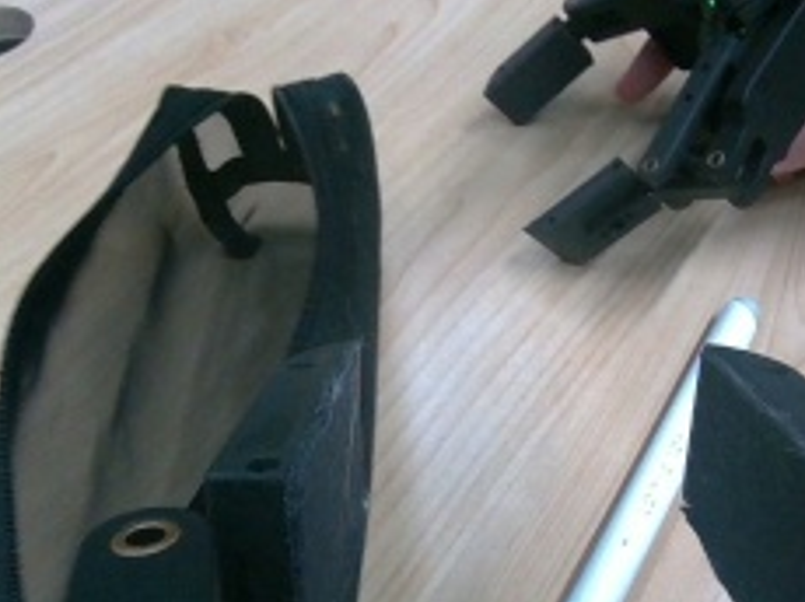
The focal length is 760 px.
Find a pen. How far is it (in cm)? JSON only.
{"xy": [635, 523], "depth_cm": 20.1}
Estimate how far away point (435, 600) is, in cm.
19.9
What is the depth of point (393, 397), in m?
0.236
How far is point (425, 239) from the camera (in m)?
0.276
